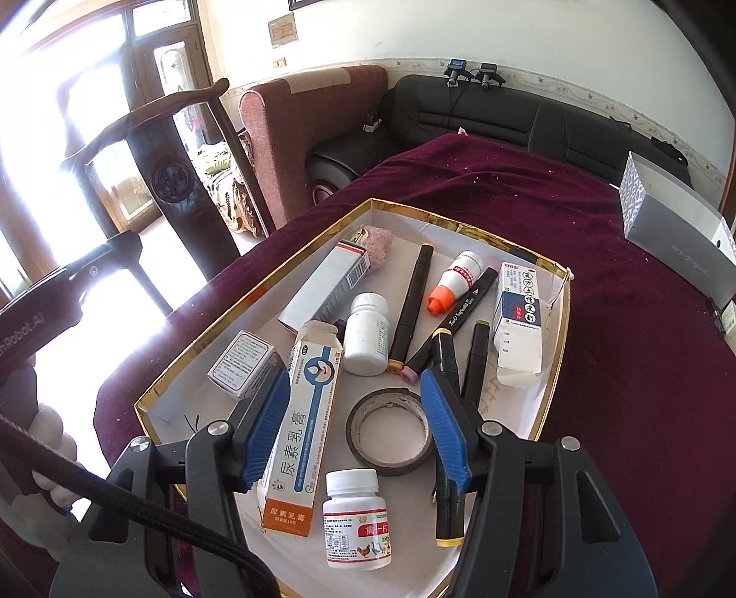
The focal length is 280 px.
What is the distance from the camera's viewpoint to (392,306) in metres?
0.238

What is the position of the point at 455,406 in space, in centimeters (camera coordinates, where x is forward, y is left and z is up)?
(8.6, -3.4, -3.5)

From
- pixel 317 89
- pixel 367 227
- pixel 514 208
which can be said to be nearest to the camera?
pixel 367 227

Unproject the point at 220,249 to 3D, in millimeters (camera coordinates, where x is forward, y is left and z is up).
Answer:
(615, 322, 125)

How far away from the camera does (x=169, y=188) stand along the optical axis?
469mm

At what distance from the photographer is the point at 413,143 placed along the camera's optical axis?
4.394ft

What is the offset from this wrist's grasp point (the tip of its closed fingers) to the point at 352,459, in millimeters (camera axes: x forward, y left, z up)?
(33, 3, -65)

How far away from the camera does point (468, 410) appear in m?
0.084

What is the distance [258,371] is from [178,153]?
0.554m

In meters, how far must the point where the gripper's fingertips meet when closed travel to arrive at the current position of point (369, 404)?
0.053

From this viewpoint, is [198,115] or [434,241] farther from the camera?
[198,115]

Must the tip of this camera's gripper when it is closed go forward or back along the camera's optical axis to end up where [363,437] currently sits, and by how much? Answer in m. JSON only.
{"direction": "forward", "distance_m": 0.042}

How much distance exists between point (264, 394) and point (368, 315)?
117 mm

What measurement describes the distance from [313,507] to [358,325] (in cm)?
12.4

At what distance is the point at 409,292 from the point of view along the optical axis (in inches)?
9.27

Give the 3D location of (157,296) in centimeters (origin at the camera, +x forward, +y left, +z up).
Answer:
(51.2, 43.6, 1.0)

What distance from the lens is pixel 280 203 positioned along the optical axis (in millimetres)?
1326

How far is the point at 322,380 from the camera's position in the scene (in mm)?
173

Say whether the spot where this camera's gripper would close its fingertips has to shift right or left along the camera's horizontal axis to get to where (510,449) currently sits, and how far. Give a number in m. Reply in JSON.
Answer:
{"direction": "right", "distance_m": 0.043}

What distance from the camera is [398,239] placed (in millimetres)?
295

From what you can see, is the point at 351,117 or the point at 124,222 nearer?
the point at 351,117

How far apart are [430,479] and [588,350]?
0.599 ft

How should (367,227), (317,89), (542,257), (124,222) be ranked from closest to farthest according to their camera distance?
(542,257) → (367,227) → (317,89) → (124,222)

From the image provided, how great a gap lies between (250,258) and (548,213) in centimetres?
41.3

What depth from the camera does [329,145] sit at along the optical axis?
1.231 m

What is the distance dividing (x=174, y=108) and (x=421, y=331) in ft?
2.075

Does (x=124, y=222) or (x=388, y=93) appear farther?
(x=124, y=222)
